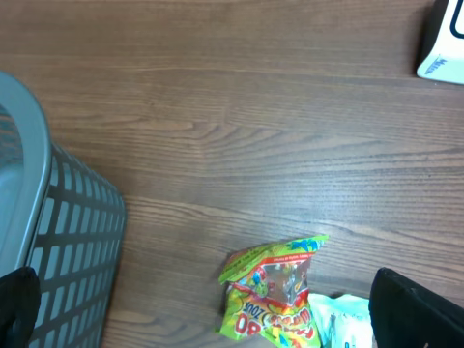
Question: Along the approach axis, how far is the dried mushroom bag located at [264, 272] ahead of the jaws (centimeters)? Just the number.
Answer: 22

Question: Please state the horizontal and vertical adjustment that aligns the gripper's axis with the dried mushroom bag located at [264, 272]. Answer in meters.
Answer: right by 0.08; down by 0.20

